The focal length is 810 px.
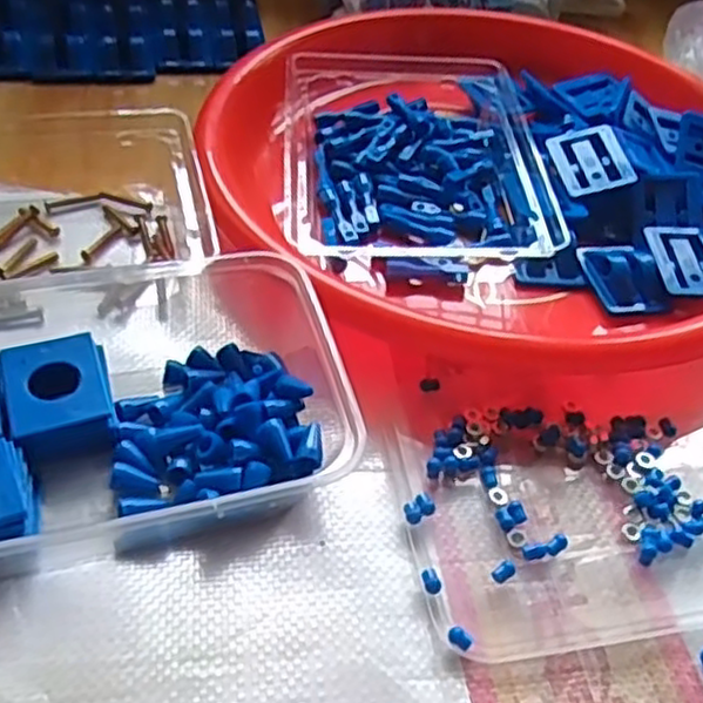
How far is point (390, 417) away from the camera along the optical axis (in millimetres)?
322

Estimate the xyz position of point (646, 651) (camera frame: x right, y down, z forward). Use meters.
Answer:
(0.094, 0.096, 0.256)

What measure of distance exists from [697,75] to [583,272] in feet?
0.614

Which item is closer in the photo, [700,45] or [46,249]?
[46,249]

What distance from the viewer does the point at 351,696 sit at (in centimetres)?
24.2

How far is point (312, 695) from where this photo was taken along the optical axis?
0.242 m

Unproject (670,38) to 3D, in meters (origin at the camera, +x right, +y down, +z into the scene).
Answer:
(0.203, -0.200, 0.505)

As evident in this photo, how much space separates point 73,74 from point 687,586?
1.422 feet

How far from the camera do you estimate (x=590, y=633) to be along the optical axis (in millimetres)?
261

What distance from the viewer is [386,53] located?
46.3 centimetres

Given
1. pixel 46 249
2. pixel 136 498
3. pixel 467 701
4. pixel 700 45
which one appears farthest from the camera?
pixel 700 45

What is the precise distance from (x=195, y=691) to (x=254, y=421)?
9.1 centimetres

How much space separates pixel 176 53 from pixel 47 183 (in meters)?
0.141

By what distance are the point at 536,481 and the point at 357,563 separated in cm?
7.7

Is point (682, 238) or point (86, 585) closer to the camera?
point (86, 585)

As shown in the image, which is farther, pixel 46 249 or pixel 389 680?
pixel 46 249

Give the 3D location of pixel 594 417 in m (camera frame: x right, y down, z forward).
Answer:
(0.096, 0.026, 0.317)

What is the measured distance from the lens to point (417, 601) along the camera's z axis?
265 millimetres

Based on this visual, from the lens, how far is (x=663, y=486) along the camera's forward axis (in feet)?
0.950

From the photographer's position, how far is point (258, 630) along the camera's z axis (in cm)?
25.6

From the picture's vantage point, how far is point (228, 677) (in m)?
0.244

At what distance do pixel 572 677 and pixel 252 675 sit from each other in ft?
0.320

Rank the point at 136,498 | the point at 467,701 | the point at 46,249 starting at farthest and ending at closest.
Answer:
the point at 46,249 > the point at 136,498 > the point at 467,701
